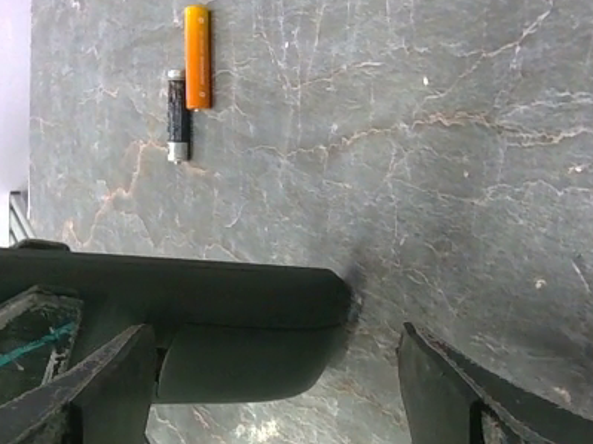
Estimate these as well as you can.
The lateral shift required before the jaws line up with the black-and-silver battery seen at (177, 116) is 4.5 centimeters to the left.
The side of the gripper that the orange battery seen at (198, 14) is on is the left.
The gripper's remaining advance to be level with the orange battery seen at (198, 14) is 15.8 centimeters.
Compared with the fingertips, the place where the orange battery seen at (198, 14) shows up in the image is higher.
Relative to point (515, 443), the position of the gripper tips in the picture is higher.
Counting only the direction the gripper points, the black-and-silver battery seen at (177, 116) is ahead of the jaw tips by 14.5 centimeters.
